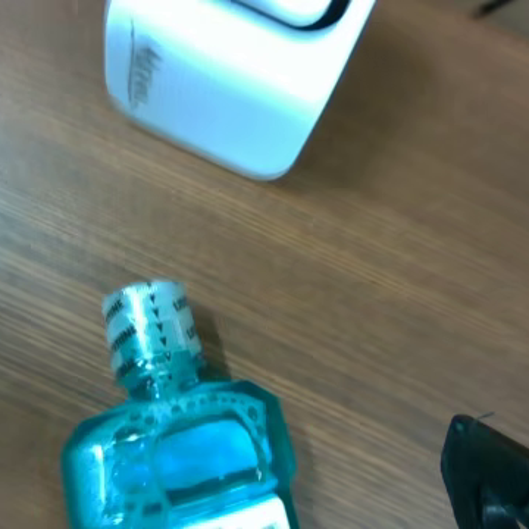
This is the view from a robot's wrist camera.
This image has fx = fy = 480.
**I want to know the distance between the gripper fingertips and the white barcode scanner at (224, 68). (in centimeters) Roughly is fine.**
13 cm from the fingertips.

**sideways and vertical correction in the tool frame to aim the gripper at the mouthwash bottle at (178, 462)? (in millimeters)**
Go 11 mm to the left and 45 mm down.

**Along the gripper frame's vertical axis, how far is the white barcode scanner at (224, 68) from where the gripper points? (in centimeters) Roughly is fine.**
Go 6 cm up.

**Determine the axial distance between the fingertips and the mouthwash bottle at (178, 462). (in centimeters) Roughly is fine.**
Around 4 cm to go.

